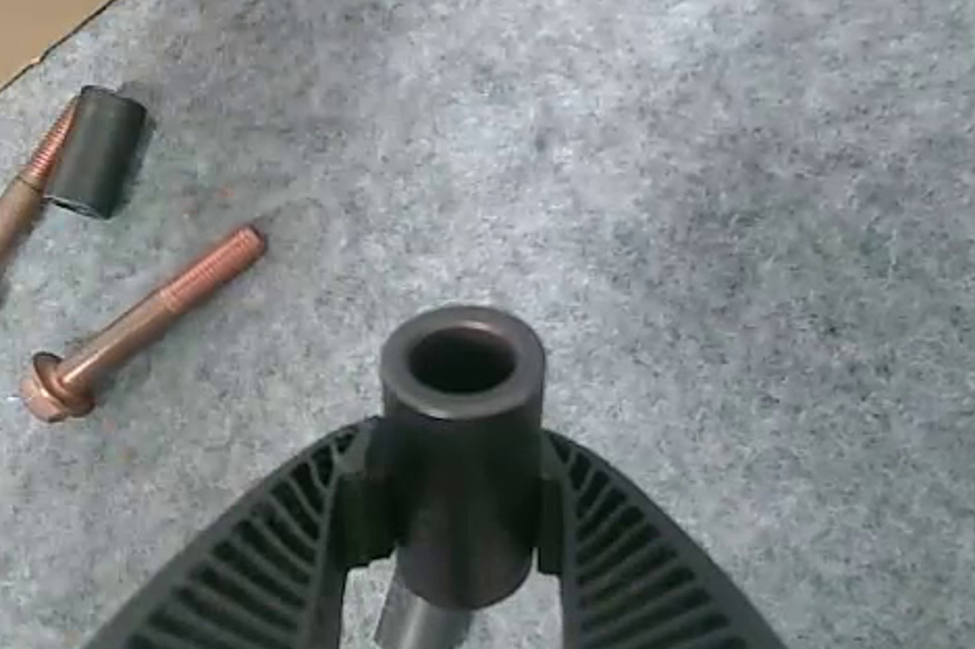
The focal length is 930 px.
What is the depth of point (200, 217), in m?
0.260
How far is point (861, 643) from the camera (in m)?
0.188
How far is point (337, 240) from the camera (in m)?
0.245
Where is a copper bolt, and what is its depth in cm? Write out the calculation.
Location: (61, 385)
Endpoints: (28, 404), (249, 267)
Span in pixels = sqrt((249 - 28)^2 + (404 - 267)^2) = 260 px
Physical span ≈ 6.6 cm
Distance = focal length * physical span / span in pixels = 930 * 6.6 / 260 = 23.6 cm
